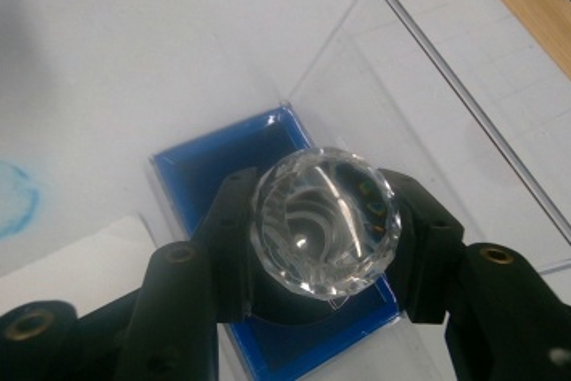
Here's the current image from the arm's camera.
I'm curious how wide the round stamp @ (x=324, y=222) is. 0.036 m
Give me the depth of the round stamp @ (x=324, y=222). 0.091 m
